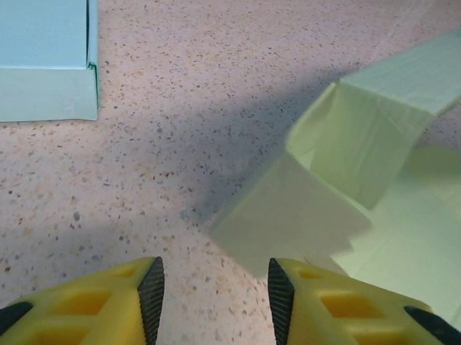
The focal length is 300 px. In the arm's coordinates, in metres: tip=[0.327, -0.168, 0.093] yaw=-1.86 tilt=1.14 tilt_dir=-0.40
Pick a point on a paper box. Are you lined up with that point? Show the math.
Paper box: pixel (342, 217)
Where the gripper would land, going straight down: (179, 321)
Offset right in the picture ≈ 0.047 m
Offset up in the picture ≈ 0.023 m
Picture right, in the arm's axes = (cos(yaw), sin(yaw)) = (cos(-1.86), sin(-1.86)) = (-0.285, -0.958)
Picture up, in the arm's axes = (-sin(yaw), cos(yaw)) = (0.958, -0.285)
Move = offset right × picture right + offset up × picture up = 0.047 × (-0.285, -0.958) + 0.023 × (0.958, -0.285) = (0.009, -0.052) m
New position = tip + move = (0.327, -0.168) + (0.009, -0.052) = (0.336, -0.220) m
Distance to move = √(0.009² + (-0.052)²) = 0.053 m
Lined up (within 0.02 m)? 0.053 ≥ 0.02, so no
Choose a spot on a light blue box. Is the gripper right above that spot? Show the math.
Light blue box: pixel (31, 31)
Where the gripper would land, going straight down: (179, 321)
Offset right in the picture ≈ -0.116 m
Offset up in the picture ≈ 0.156 m
Picture right, in the arm's axes = (cos(yaw), sin(yaw)) = (cos(-1.86), sin(-1.86)) = (-0.285, -0.958)
Picture up, in the arm's axes = (-sin(yaw), cos(yaw)) = (0.958, -0.285)
Move = offset right × picture right + offset up × picture up = -0.116 × (-0.285, -0.958) + 0.156 × (0.958, -0.285) = (0.183, 0.067) m
New position = tip + move = (0.327, -0.168) + (0.183, 0.067) = (0.510, -0.101) m
Distance to move = √(0.183² + 0.067²) = 0.195 m
Lined up (within 0.02 m)? 0.195 ≥ 0.02, so no
